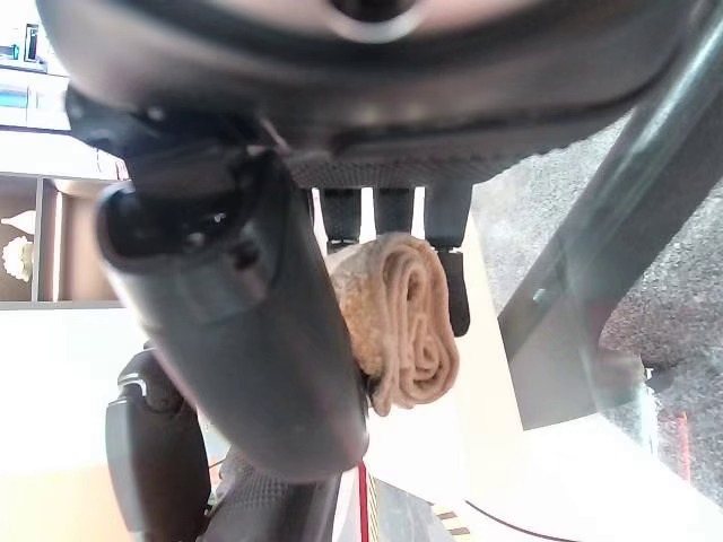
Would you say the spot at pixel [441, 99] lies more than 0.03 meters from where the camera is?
yes
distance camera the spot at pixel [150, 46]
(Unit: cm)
Around 4.0 centimeters.
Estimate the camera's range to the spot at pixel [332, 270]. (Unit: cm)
It's about 9.5 centimeters away.
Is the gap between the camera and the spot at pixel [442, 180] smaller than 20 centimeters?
yes
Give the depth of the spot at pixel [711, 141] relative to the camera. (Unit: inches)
Estimated at 7.7 inches.
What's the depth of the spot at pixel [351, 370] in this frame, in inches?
Roughly 3.2 inches.
